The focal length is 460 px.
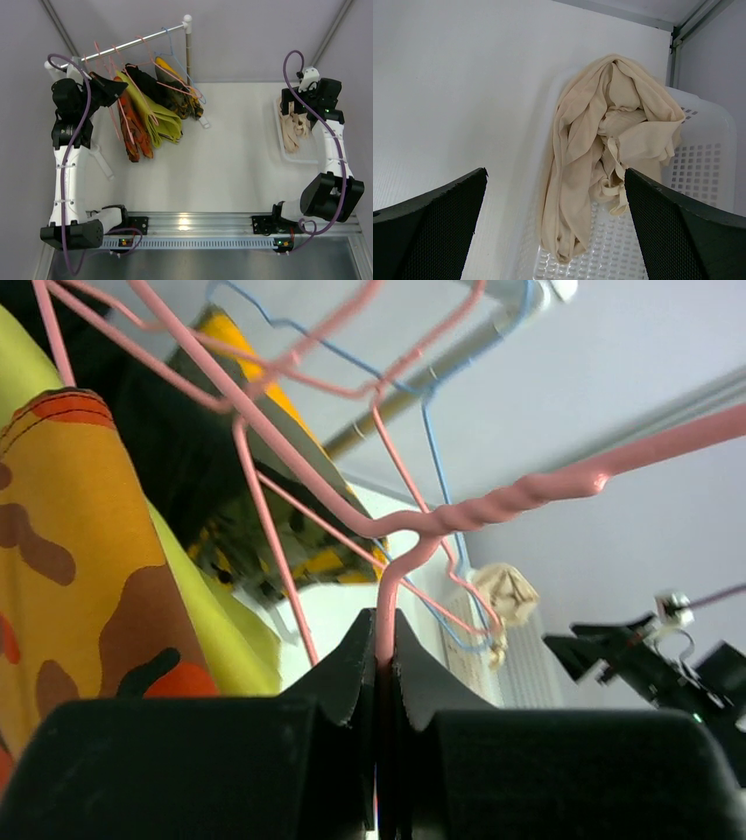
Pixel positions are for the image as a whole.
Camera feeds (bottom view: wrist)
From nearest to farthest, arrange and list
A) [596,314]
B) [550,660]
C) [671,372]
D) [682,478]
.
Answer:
[596,314] → [671,372] → [682,478] → [550,660]

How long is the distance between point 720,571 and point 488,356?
0.546 metres

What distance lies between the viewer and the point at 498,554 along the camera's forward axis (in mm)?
1071

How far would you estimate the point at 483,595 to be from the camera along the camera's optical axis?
83.8cm

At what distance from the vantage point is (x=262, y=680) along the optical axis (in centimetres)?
26.5

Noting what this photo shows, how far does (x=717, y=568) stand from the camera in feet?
2.542

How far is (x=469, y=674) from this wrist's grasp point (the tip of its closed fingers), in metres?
0.690

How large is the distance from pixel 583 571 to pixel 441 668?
36.56 inches

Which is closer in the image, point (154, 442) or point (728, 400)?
point (154, 442)

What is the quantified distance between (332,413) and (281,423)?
12.65 inches

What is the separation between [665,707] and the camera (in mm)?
557

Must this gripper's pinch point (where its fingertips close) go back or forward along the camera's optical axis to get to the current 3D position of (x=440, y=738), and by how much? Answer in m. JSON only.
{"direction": "back", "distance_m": 0.116}

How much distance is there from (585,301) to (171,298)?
494 mm

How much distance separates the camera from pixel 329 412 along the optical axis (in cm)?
69.0

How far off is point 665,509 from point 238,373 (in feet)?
2.623

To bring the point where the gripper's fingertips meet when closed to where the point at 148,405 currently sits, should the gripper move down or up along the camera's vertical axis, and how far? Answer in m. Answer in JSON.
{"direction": "up", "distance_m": 0.126}

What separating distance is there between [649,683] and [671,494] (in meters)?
0.433

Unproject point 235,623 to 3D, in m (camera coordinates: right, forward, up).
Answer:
(-0.107, 0.342, -0.047)

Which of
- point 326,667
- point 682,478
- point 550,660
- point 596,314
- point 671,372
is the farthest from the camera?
point 550,660

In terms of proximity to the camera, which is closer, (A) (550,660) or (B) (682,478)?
(B) (682,478)

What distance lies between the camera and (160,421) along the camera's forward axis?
31.5 cm

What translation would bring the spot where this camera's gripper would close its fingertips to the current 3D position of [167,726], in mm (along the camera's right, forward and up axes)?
(-17, -116, 7)

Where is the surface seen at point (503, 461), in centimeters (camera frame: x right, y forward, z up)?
(25.1, 92.1, 20.1)

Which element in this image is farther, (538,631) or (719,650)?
(538,631)

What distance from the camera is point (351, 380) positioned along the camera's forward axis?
63.6 centimetres

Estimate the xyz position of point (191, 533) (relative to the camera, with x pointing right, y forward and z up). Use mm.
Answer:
(-157, 381, 23)

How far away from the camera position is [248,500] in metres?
0.417
